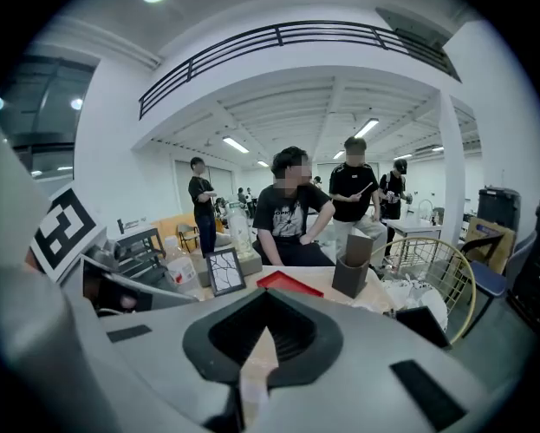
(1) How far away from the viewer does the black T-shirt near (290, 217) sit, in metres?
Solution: 0.86m.
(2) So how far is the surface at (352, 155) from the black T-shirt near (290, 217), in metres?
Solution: 0.98m.
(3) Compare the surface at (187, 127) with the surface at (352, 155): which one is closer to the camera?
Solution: The surface at (352, 155).
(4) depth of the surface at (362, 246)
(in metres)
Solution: 0.31m.
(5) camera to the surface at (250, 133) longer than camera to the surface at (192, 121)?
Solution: Yes.
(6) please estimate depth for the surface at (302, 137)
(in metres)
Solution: 3.32m.
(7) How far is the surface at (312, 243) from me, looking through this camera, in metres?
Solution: 0.85m.
